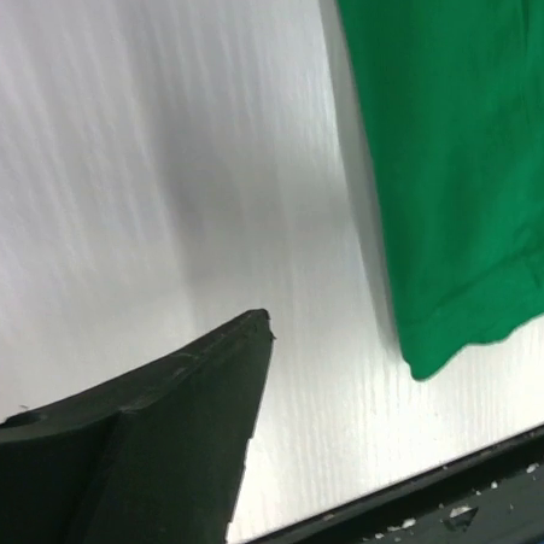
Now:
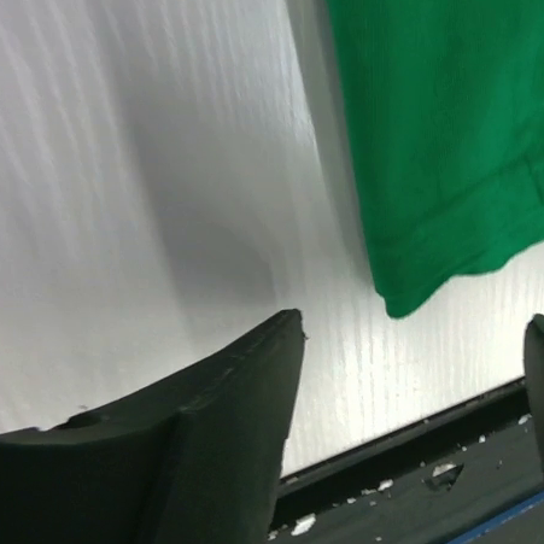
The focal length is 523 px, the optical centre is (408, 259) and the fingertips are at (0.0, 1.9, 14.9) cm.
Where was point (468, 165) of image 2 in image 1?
[476, 260]
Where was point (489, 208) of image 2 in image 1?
[495, 291]
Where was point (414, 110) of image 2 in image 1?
[433, 221]
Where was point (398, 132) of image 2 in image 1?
[421, 238]
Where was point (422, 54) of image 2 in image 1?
[439, 181]
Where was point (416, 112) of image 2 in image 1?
[435, 223]
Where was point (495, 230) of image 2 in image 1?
[501, 309]
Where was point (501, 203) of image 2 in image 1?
[504, 287]
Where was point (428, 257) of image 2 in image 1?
[446, 331]
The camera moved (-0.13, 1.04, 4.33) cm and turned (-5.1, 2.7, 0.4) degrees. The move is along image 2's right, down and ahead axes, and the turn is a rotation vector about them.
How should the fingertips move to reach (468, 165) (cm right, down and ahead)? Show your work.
Same point in image 1: (476, 260)
Lens distortion: small
Corrected for the turn = (476, 260) rotated by (5.1, -2.7, -0.4) degrees = (451, 213)
Shift in y = 213 − 165 = 48 px
Pixels from centre = 213 − 259 = -46 px
Depth = (focal length × move down − pixels from centre × move ahead) / shift = (523 × 1.04 − (-46) × 4.33) / 48 = (543.92 − (-199.18)) / 48 = 743.1 / 48 = 15.5 cm
Right of the camera = (x − centre x) × depth / focal length = (468 − 408) × 15.5 / 523 = 1.8 cm
Down from the camera = (y − centre y) × depth / focal length = (165 − 259) × 15.5 / 523 = -2.8 cm
Offset = (right, down, depth) − fingertips = (1.8, -2.8, 15.5) − (0.0, 1.9, 14.9) = (1.8, -4.7, 0.6) cm
If I closed now, would that point be between the fingertips? no
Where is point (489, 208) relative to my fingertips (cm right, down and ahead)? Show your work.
Same point in image 1: (495, 291)
Lens distortion: small
Corrected for the turn = (495, 291) rotated by (5.1, -2.7, -0.4) degrees = (470, 244)
Shift in y = 244 − 208 = 36 px
Pixels from centre = 244 − 259 = -15 px
Depth = (focal length × move down − pixels from centre × move ahead) / shift = (523 × 1.04 − (-15) × 4.33) / 36 = (543.92 − (-64.95)) / 36 = 608.87 / 36 = 16.9 cm
Right of the camera = (x − centre x) × depth / focal length = (489 − 408) × 16.9 / 523 = 2.6 cm
Down from the camera = (y − centre y) × depth / focal length = (208 − 259) × 16.9 / 523 = -1.6 cm
Offset = (right, down, depth) − fingertips = (2.6, -1.6, 16.9) − (0.0, 1.9, 14.9) = (2.6, -3.5, 2.0) cm
If I closed now, would that point be between the fingertips? no
